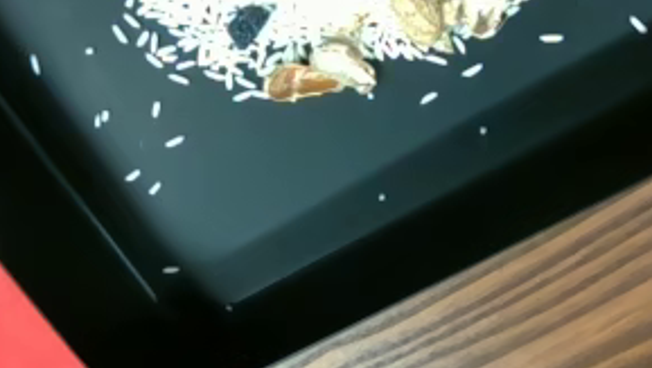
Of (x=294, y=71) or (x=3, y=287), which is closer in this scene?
(x=294, y=71)

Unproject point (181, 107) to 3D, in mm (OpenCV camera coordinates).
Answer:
(-48, -26, 246)

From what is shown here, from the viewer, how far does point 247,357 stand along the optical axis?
24.2cm

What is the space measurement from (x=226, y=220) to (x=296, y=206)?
0.085 feet

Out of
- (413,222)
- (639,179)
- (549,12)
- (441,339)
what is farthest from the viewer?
(441,339)

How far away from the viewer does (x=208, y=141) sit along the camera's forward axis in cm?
24.9

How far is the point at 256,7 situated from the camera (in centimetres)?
22.7

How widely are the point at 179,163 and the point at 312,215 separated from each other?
0.049 meters

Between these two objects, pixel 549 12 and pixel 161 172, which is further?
pixel 161 172

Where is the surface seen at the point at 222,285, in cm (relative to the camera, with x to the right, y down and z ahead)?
(-3.7, 3.7, 26.9)

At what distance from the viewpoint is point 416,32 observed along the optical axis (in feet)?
0.709

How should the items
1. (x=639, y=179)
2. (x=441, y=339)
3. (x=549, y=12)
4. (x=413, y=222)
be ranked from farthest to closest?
(x=441, y=339), (x=413, y=222), (x=549, y=12), (x=639, y=179)

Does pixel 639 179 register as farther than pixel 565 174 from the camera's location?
No

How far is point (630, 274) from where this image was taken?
0.814ft

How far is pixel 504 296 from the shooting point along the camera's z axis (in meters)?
0.258

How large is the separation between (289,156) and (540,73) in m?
0.085

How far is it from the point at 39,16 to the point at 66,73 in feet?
0.065

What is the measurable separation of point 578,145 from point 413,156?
52 mm

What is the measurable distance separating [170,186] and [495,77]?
116 mm

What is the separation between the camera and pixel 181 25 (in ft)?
0.772

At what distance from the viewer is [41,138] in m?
0.258

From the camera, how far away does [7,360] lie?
29.5cm

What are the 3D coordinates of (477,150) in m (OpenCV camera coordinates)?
(0.049, -0.011, 0.236)
